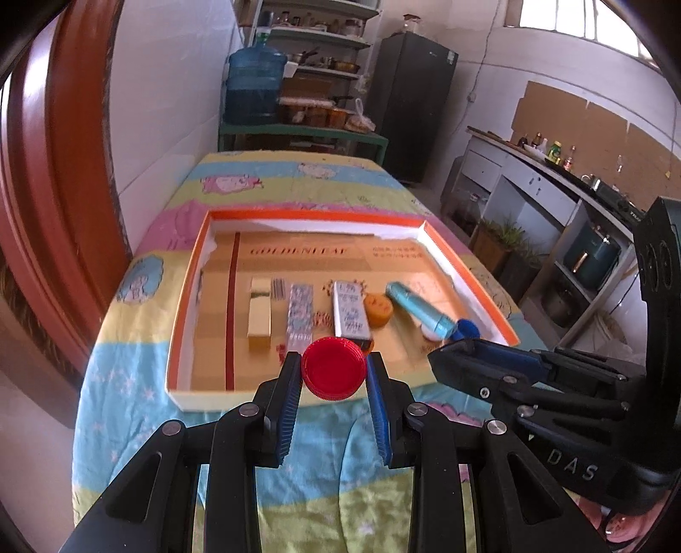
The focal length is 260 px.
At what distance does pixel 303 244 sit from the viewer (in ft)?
1.019

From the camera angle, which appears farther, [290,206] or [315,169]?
[315,169]

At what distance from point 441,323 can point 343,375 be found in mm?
133

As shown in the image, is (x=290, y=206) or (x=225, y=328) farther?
(x=290, y=206)

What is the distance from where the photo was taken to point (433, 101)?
1762 mm

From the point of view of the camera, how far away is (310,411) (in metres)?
0.167

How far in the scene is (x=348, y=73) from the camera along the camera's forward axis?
162.1 cm

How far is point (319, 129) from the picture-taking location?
1051 millimetres

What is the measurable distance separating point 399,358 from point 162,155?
449mm

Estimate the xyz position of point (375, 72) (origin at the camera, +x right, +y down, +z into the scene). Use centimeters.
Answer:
(35.1, -193.1, 169.6)

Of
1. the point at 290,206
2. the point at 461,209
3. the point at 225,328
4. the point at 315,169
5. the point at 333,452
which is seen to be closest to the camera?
the point at 333,452

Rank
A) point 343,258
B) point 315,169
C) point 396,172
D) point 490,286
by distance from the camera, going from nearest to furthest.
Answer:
point 343,258
point 490,286
point 315,169
point 396,172

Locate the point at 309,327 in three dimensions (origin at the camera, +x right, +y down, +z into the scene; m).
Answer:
(-0.020, 0.027, 0.195)

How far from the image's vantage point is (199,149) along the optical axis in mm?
581

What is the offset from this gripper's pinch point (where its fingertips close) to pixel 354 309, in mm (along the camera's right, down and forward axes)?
(16, -20, 85)

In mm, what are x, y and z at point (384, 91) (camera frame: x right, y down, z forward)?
(412, -1673, 1702)

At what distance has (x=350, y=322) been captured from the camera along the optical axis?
0.201 m

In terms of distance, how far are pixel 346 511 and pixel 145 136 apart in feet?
1.485

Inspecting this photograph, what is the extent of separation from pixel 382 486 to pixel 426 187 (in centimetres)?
267.5

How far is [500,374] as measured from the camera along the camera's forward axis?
103 mm

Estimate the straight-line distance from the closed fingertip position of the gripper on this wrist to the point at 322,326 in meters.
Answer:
0.093

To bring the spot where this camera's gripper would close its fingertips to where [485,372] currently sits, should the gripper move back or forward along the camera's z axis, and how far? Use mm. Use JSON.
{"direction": "back", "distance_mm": 21}

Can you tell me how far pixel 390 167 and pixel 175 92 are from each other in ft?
7.116

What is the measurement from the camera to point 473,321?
0.881 ft

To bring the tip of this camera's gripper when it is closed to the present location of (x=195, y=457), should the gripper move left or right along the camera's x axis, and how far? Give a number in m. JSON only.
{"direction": "left", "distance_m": 0.043}

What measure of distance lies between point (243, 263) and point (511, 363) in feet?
0.822
